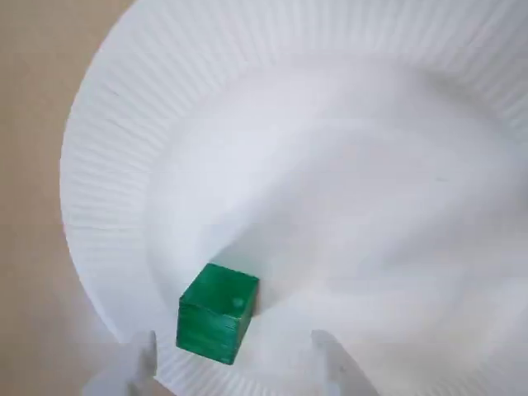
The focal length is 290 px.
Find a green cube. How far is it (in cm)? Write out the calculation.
Pixel: (216, 313)
Opposite edges: (199, 355), (228, 268)
Size in the image = sqrt((228 - 199)^2 + (355 - 268)^2) = 92 px
Physical size: about 3.2 cm
Distance from the camera = focal length * physical size / size in the image = 290 * 3.2 / 92 = 10.1 cm
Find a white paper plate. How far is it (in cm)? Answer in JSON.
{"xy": [107, 206], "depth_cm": 10.9}
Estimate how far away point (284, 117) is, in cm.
8.9
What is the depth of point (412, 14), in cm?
7.3
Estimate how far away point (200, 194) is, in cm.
10.5
